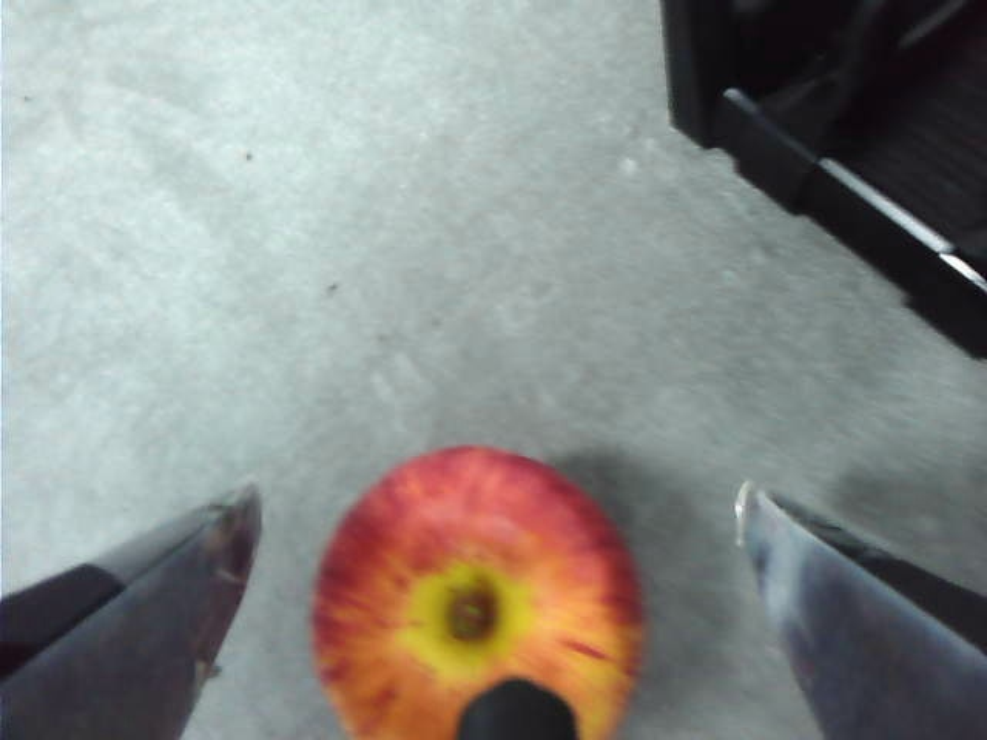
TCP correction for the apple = 0.6 centimetres to the left, then 0.9 centimetres down
